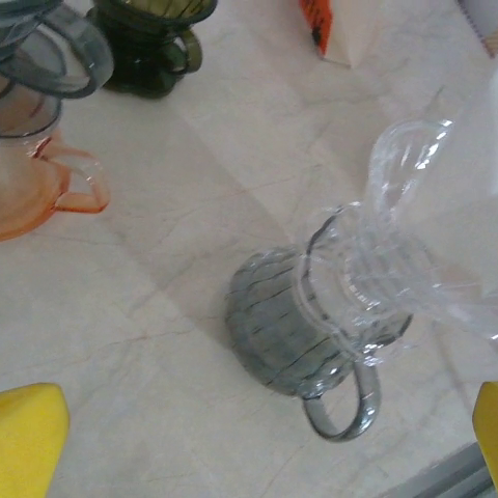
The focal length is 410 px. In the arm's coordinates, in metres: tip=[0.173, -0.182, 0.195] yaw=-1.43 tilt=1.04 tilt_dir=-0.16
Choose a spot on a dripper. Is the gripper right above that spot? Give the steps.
Dripper: at (299, 332)
Going straight down, the gripper lands at: (128, 448)
Offset right in the picture ≈ 0.073 m
Offset up in the picture ≈ 0.059 m
Picture right, in the arm's axes = (cos(yaw), sin(yaw)) = (cos(-1.43), sin(-1.43)) = (0.140, -0.990)
Picture up, in the arm's axes = (-sin(yaw), cos(yaw)) = (0.990, 0.140)
Move = offset right × picture right + offset up × picture up = 0.073 × (0.140, -0.990) + 0.059 × (0.990, 0.140) = (0.069, -0.064) m
Goal = tip + move = (0.173, -0.182) + (0.069, -0.064) = (0.242, -0.246) m
Distance to move = √(0.069² + (-0.064)²) = 0.094 m
Lined up (within 0.02 m)? 0.094 ≥ 0.02, so no
